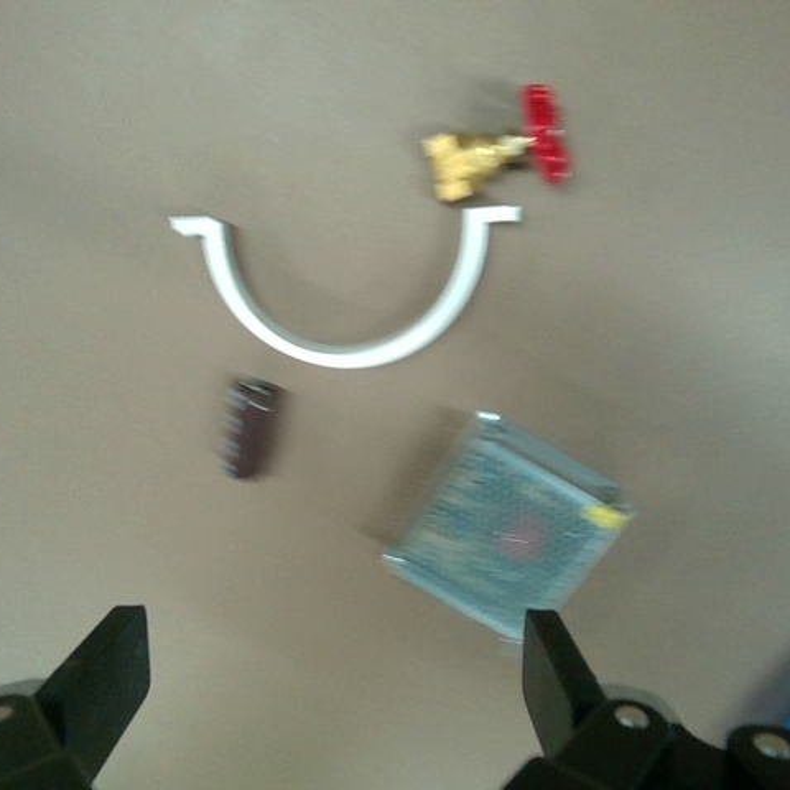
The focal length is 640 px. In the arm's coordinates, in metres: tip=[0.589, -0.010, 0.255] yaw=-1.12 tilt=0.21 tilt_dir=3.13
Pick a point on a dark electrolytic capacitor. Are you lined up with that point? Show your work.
Dark electrolytic capacitor: at (250, 395)
Spot straight below the gripper: (398, 386)
Error right in the image ≈ -0.092 m
Error up in the image ≈ -0.002 m
Image right, in the arm's axes = (cos(yaw), sin(yaw)) = (cos(-1.12), sin(-1.12)) = (0.436, -0.900)
Image up, in the arm's axes = (-sin(yaw), cos(yaw)) = (0.900, 0.436)
Move = error right × image right + error up × image up = -0.092 × (0.436, -0.900) + (-0.002) × (0.900, 0.436) = (-0.042, 0.082) m
Target = tip + move = (0.589, -0.010) + (-0.042, 0.082) = (0.547, 0.072) m
Length of the move = √((-0.042)² + 0.082²) = 0.092 m
Lined up (within 0.02 m)? 0.092 ≥ 0.02, so no
